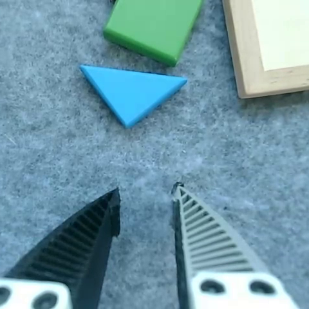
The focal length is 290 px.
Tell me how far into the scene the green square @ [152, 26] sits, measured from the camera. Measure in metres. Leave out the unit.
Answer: 0.122
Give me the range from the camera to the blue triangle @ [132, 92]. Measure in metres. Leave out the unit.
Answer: 0.122
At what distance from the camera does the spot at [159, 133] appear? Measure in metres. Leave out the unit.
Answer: 0.129
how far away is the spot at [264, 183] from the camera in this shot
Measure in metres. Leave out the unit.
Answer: 0.131
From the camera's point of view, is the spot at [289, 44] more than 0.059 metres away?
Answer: yes
